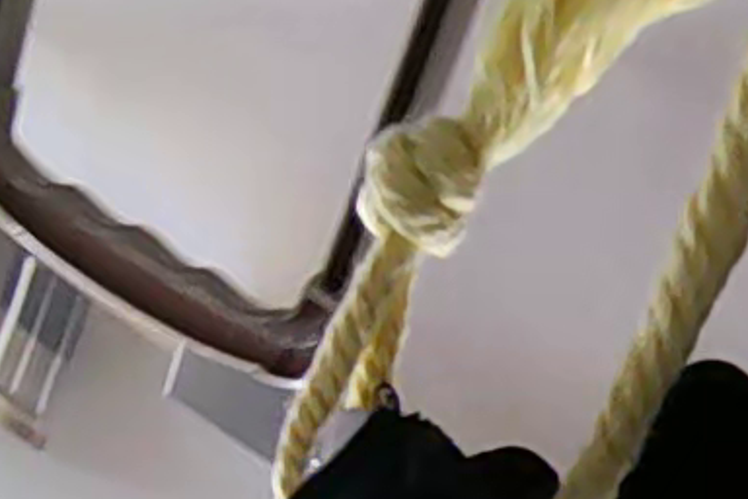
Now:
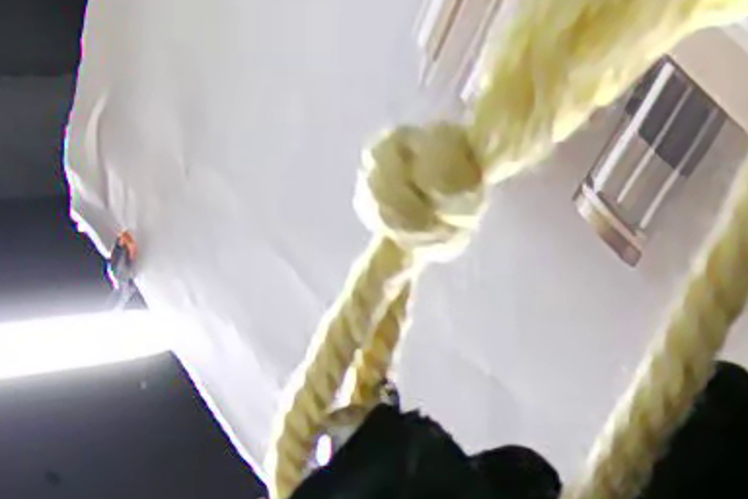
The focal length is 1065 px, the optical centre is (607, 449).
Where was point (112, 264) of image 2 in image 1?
out of view
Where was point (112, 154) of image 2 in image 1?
out of view
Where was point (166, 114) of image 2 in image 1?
out of view
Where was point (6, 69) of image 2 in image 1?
out of view
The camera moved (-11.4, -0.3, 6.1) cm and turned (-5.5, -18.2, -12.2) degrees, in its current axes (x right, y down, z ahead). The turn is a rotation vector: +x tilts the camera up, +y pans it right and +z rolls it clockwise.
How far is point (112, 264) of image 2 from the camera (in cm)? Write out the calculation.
Same point in image 1: out of view, so can't triangulate
Estimated depth ≈ 100.1 cm
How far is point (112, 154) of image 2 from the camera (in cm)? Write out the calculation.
Same point in image 1: out of view, so can't triangulate
Estimated depth ≈ 95.0 cm
